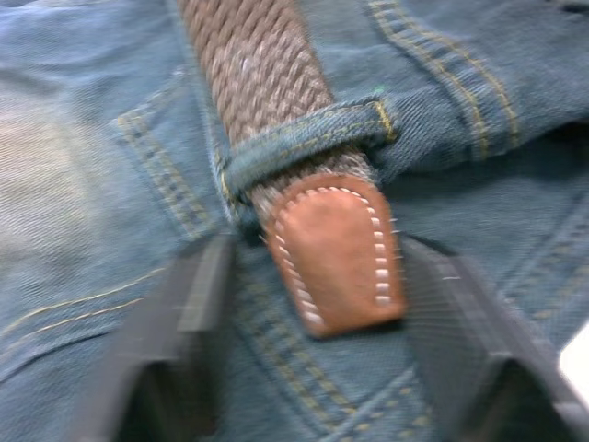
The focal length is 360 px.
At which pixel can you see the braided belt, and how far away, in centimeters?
(263, 78), 11.0 centimeters

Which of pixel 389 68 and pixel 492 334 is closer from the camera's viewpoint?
pixel 492 334

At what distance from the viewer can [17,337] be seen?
0.097 metres

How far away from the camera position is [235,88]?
0.367 ft

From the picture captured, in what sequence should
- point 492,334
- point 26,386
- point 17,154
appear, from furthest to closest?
1. point 17,154
2. point 26,386
3. point 492,334

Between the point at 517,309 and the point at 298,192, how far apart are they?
6.3 cm

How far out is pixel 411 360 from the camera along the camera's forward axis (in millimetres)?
93

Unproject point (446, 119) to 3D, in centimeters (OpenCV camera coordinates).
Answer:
(3.9, -2.6, 9.3)

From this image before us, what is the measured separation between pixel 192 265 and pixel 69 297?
0.152 feet

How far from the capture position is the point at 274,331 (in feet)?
0.327

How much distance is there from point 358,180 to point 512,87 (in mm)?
47

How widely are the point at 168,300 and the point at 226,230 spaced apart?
0.151 ft

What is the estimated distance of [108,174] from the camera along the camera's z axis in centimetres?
12.4

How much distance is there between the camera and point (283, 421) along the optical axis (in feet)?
0.300

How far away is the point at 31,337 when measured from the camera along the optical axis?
96 mm

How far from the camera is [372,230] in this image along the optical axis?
0.309 ft

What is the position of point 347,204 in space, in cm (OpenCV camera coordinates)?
(1.4, -0.4, 9.4)

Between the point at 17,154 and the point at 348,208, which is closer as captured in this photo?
the point at 348,208
